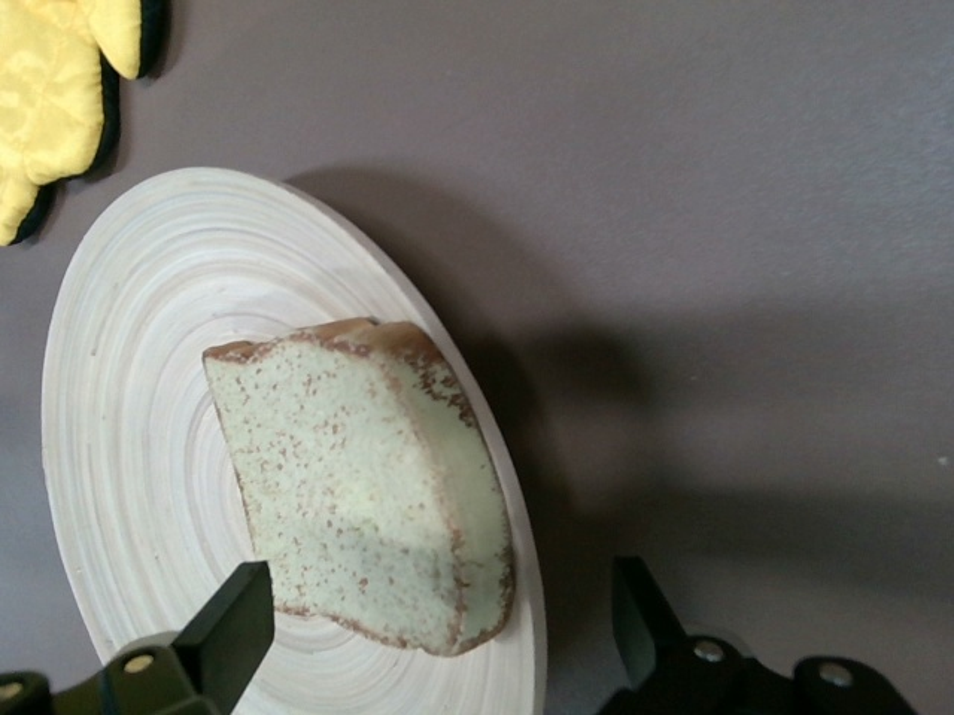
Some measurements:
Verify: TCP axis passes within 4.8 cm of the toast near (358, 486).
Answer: yes
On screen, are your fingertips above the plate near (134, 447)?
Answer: No.
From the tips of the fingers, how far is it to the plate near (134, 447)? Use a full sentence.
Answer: The Euclidean distance from the gripper fingertips to the plate near (134, 447) is 21.3 cm.
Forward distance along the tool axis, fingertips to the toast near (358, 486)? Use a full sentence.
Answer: The approach depth from the fingertips to the toast near (358, 486) is about 2.1 cm.
